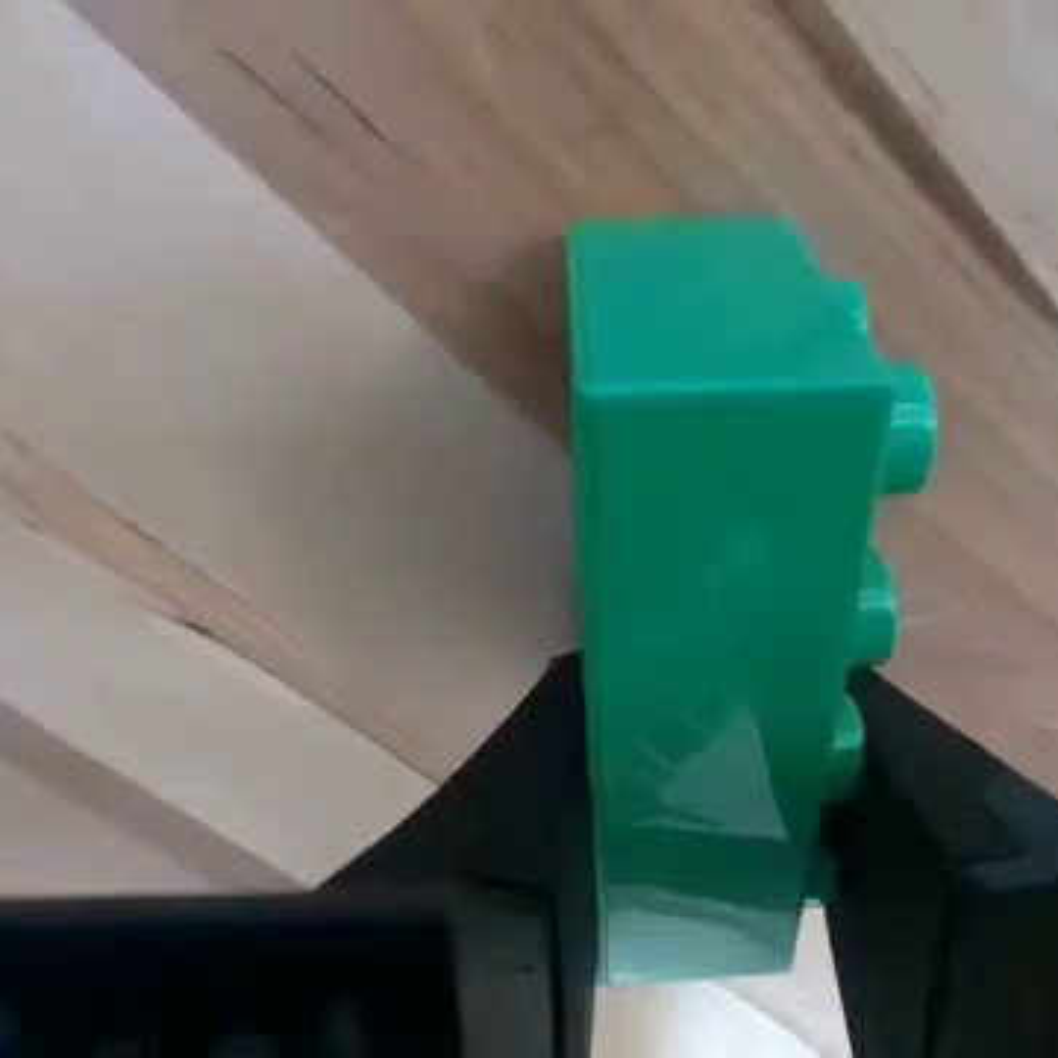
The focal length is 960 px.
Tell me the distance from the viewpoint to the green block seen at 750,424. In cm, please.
Roughly 5.9 cm
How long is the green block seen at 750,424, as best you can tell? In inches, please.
Roughly 2.7 in
